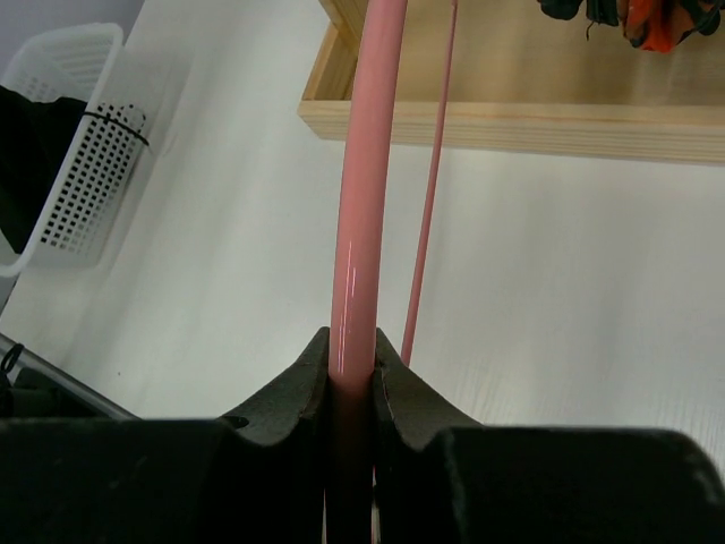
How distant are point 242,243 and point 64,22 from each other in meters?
0.584

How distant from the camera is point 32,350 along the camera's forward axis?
619mm

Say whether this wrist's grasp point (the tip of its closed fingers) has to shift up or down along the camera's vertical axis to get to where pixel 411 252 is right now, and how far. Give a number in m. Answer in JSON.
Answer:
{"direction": "up", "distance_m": 0.042}

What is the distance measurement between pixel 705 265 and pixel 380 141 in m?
0.316

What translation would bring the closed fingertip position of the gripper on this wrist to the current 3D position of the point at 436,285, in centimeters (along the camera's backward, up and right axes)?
(-24.3, 1.2, 6.9)

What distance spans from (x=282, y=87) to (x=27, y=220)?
0.381m

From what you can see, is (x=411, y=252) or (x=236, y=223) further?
(x=236, y=223)

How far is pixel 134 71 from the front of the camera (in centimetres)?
57.7

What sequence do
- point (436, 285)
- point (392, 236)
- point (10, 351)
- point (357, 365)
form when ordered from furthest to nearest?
point (10, 351) → point (392, 236) → point (436, 285) → point (357, 365)

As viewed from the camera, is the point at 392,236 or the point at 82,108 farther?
the point at 82,108

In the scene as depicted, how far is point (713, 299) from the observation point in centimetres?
30.4

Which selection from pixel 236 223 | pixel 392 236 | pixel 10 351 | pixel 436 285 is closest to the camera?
pixel 436 285

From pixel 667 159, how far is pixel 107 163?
2.017ft

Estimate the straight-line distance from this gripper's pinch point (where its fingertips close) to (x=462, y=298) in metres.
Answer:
0.246

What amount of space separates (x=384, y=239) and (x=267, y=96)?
0.881 ft

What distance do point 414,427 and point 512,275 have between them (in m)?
0.318

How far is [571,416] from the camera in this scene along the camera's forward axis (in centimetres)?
32.1

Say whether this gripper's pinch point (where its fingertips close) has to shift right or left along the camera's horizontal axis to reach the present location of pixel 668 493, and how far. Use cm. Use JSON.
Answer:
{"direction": "right", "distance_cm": 2.6}

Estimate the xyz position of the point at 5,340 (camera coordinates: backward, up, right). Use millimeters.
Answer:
(-652, -96, -531)

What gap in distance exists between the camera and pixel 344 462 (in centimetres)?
9.7

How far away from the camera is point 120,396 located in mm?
519

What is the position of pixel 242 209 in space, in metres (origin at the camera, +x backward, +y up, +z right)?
(-0.518, 0.078, -0.140)

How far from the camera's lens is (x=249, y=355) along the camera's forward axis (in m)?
0.457

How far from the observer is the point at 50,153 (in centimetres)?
53.9

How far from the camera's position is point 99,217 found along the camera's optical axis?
584mm

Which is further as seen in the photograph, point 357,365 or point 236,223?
point 236,223

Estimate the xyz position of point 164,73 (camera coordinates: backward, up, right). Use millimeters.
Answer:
(-670, 309, -301)
